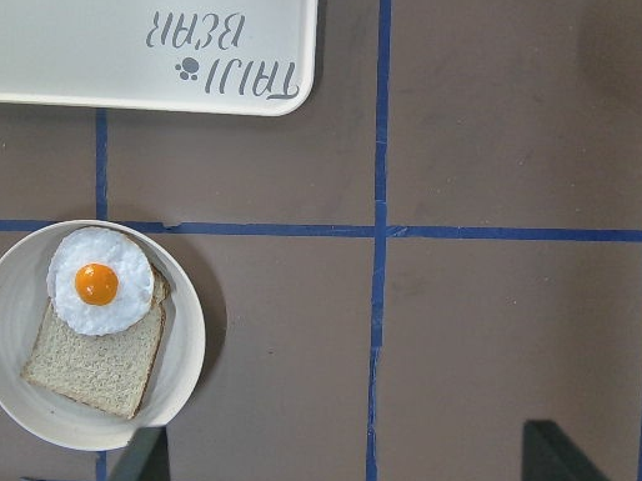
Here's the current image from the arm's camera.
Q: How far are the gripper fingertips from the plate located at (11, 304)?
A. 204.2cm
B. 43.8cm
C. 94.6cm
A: B.
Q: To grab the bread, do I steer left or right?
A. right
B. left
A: B.
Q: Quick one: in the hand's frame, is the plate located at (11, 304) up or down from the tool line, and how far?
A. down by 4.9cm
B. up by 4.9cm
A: A.
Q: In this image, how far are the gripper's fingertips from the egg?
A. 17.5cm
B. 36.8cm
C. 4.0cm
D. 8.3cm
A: B.
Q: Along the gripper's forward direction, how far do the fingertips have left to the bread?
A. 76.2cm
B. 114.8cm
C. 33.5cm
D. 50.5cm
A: C.
